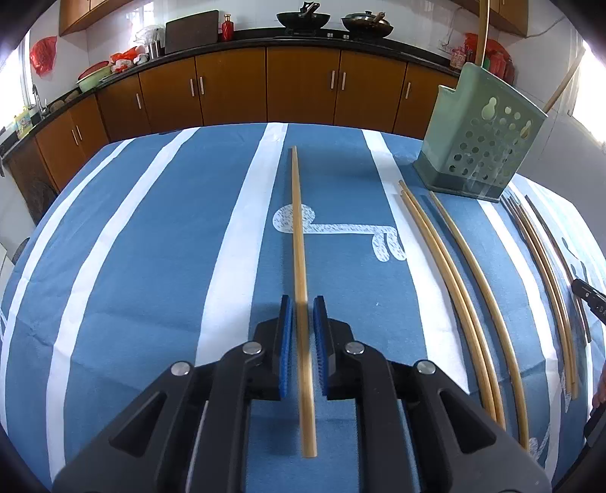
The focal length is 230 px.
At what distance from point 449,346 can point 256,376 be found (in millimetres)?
122

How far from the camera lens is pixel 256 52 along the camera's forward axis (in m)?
0.862

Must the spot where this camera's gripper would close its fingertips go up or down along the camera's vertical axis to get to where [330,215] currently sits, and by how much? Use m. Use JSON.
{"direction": "up", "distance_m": 0.060}

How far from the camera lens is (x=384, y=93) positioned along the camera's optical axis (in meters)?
1.060

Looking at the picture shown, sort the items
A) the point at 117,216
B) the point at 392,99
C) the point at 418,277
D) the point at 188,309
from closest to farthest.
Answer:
1. the point at 188,309
2. the point at 418,277
3. the point at 117,216
4. the point at 392,99

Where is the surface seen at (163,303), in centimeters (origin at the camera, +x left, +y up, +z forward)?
(9.0, -3.6, 12.8)

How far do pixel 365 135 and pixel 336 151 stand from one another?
3.03 inches

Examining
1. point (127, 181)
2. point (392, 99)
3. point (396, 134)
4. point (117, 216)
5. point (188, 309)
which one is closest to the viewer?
point (188, 309)

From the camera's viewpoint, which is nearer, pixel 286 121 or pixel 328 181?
pixel 328 181

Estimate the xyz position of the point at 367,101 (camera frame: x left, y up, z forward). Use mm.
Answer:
(-373, 836, 1111)

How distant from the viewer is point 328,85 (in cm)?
103.8

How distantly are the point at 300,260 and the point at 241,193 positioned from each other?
9.0 centimetres

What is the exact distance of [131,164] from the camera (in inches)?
9.25

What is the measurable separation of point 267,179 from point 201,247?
0.300ft

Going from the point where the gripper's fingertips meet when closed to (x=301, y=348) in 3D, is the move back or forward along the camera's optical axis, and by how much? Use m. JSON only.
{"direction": "back", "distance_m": 0.018}

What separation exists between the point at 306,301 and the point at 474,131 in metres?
0.218

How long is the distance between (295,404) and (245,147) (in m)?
0.257

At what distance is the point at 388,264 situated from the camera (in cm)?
15.7

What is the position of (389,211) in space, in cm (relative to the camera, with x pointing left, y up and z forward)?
(-7.6, 3.1, 19.2)

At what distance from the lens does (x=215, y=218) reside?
6.96 inches

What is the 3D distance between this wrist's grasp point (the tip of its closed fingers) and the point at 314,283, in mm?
21

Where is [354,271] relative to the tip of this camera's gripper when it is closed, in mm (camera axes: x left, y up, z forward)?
(-35, 19, 21)

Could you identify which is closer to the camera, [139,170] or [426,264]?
[426,264]

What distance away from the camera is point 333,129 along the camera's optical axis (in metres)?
0.294

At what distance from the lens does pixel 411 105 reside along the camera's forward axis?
1.103 metres

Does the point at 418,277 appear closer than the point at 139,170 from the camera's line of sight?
Yes

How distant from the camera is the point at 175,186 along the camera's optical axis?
203mm
